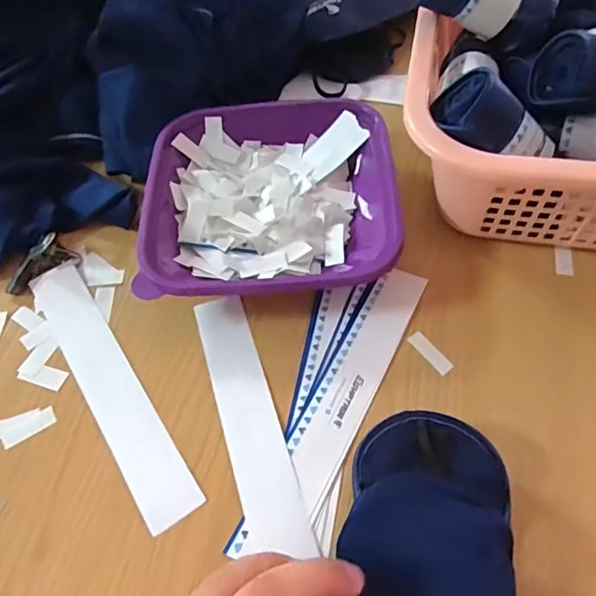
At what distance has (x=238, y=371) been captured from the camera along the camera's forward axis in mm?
361

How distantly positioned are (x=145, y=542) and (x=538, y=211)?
1.042ft

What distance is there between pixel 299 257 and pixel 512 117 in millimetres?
165

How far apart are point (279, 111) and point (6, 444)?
1.044 feet

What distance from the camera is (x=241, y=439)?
0.332m

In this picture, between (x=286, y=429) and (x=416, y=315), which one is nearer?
(x=286, y=429)

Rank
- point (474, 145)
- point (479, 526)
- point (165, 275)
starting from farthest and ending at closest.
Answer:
point (165, 275)
point (474, 145)
point (479, 526)

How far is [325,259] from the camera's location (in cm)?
39.7

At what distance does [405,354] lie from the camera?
357 mm

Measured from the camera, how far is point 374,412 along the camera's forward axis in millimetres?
337

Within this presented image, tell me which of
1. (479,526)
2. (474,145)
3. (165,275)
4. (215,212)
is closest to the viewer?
(479,526)

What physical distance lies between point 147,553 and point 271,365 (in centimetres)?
13.4

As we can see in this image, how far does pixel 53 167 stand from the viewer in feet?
1.512

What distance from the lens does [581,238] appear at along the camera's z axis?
0.368m

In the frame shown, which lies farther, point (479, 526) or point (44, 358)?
point (44, 358)

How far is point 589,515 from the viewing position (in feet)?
0.979

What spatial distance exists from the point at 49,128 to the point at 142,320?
21.9 centimetres

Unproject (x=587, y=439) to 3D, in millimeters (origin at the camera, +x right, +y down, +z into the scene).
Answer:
(173, 85, 320)

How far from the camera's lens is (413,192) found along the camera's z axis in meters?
0.429

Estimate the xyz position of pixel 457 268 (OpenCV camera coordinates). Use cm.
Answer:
(11.6, -2.1, 39.1)

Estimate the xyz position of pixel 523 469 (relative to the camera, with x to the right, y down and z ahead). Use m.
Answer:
(0.133, 0.102, 0.316)

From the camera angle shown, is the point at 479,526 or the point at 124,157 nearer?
the point at 479,526

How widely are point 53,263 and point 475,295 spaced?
320 mm
